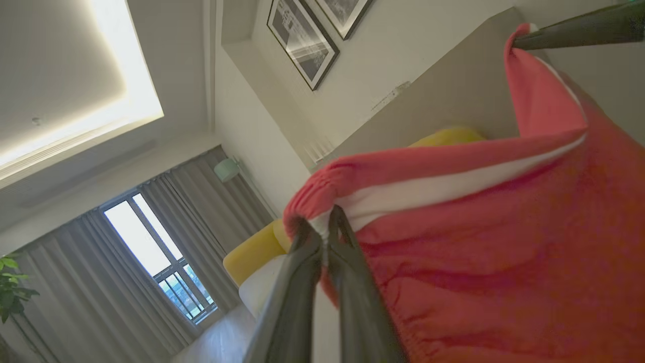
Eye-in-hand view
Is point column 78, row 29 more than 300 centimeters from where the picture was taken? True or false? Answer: false
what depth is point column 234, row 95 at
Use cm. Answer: about 234.0 centimeters
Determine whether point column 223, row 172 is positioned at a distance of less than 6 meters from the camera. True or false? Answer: true
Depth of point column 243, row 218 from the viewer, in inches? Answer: about 141.6 inches
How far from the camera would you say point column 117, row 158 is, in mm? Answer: about 2872 millimeters
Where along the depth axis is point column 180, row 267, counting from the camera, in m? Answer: about 3.267 meters
